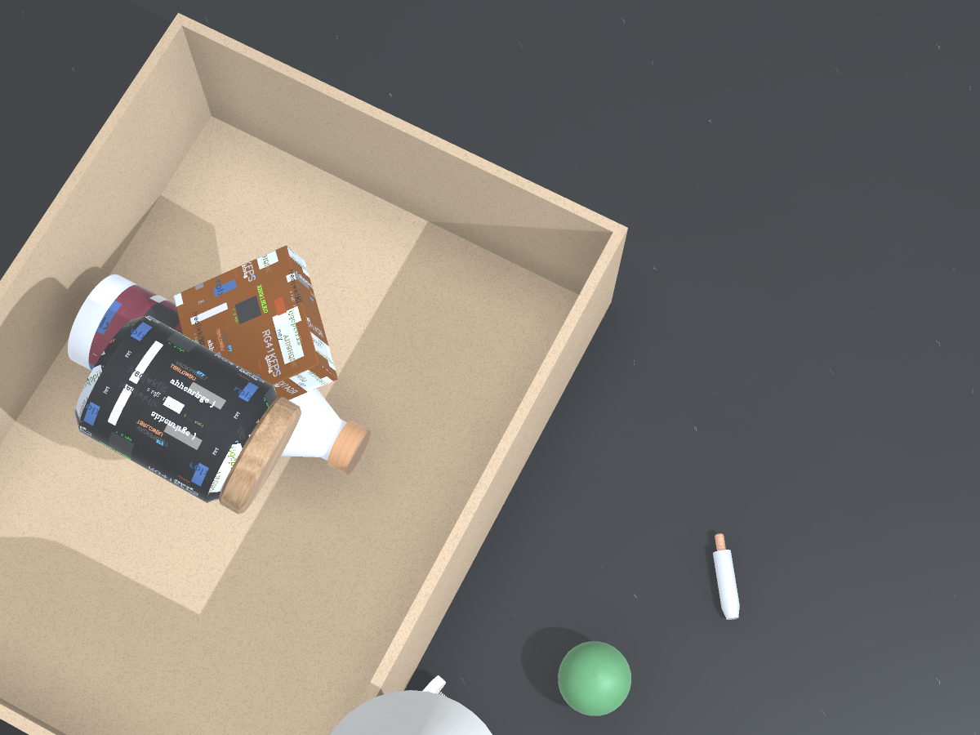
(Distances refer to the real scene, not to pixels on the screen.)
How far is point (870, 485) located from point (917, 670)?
11.5 centimetres

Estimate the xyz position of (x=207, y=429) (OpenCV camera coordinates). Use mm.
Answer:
(-149, 33, 865)

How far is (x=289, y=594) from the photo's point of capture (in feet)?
3.245

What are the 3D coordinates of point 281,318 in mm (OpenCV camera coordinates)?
(-120, -28, 941)

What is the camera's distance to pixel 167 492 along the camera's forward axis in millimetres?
1008

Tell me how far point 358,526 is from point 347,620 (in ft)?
0.190

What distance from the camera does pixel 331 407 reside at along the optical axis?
3.369ft

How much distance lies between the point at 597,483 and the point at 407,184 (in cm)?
22.1

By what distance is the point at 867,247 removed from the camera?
106.8cm

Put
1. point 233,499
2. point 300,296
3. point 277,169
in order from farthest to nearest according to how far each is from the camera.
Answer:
point 277,169 → point 300,296 → point 233,499

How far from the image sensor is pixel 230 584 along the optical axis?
99.1cm

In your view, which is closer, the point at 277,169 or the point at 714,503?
the point at 714,503

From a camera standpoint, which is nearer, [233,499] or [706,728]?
[233,499]

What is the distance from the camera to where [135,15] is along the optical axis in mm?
1117

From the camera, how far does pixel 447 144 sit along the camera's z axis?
95.6cm

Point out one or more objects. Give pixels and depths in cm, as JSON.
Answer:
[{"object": "plug", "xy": [726, 579], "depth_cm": 98.7}, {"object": "jar", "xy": [186, 413], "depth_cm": 86.5}]

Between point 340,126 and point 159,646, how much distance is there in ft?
1.087

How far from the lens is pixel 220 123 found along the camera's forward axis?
1.088 meters
